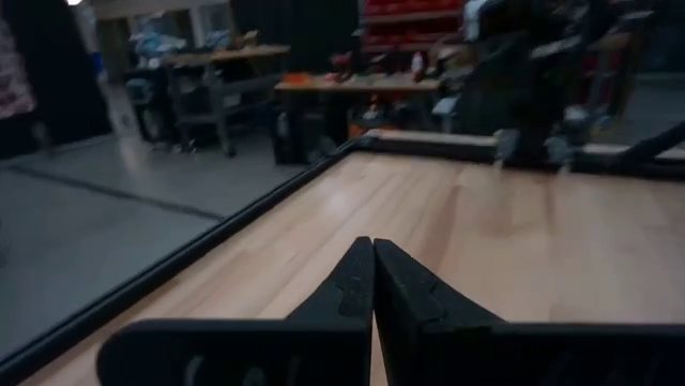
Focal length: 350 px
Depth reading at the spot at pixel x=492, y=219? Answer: 0.480 m, roughly.
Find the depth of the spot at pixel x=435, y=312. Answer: About 0.062 m.
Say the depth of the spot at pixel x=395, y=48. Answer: It's roughly 3.399 m from the lens.
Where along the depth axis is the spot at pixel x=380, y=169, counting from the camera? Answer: About 0.674 m from the camera.
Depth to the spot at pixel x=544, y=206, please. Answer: Approximately 0.504 m.
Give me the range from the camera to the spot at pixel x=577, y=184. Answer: Looks like 0.568 m.
